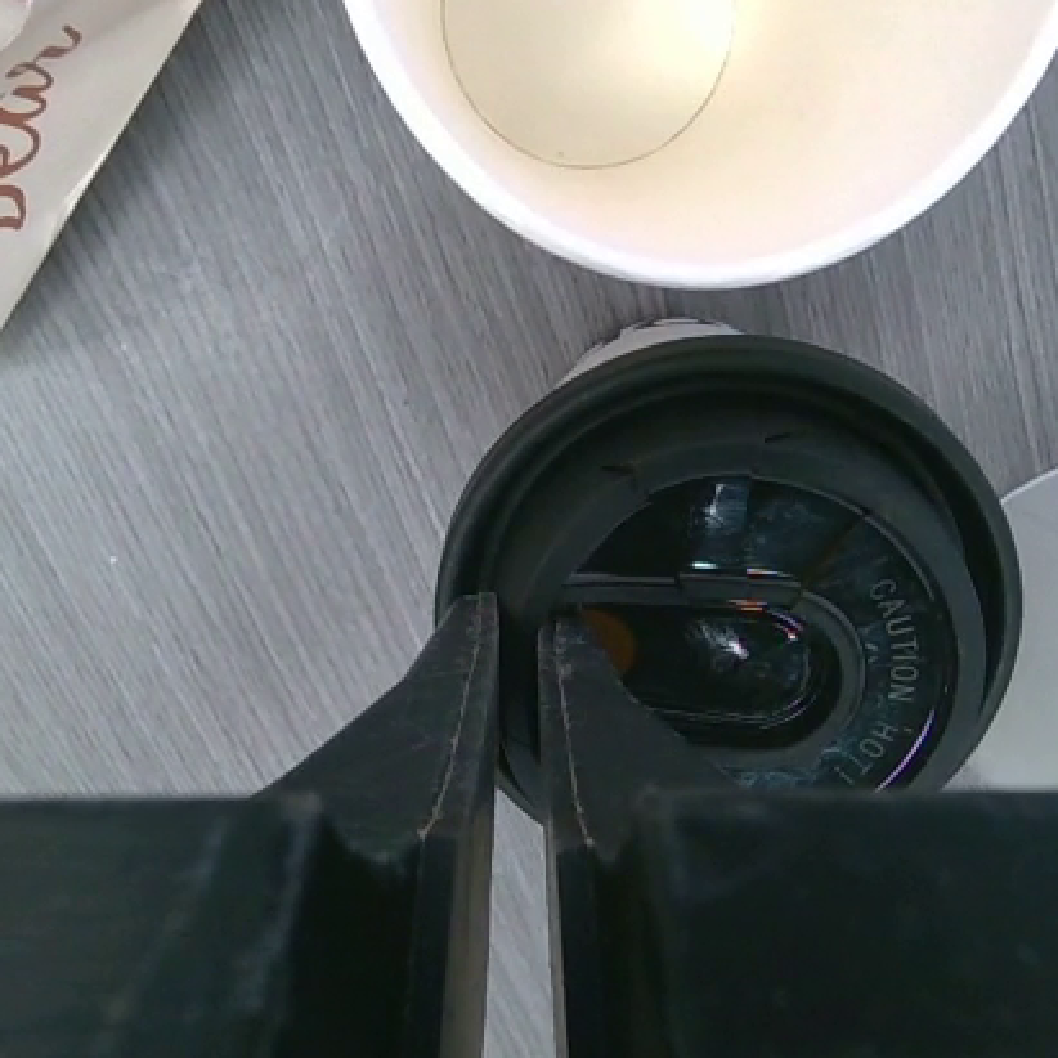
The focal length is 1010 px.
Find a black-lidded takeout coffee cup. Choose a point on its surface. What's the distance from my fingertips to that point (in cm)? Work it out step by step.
Where the fingertips would meet: pixel (515, 625), depth ≈ 14.9 cm
Black-lidded takeout coffee cup: pixel (783, 554), depth ≈ 13.8 cm
Forward = object depth - fingertip depth = 13.8 - 14.9 = -1.1 cm
Right of the fingertips ≈ 3.7 cm
Down from the fingertips ≈ -1.1 cm
Straight-line distance = √(forward² + right² + down²) = √((-1.1)² + 3.7² + (-1.1)²) = 4.0 cm
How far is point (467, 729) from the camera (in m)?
0.10
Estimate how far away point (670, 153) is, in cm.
20.9
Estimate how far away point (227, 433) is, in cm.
24.8
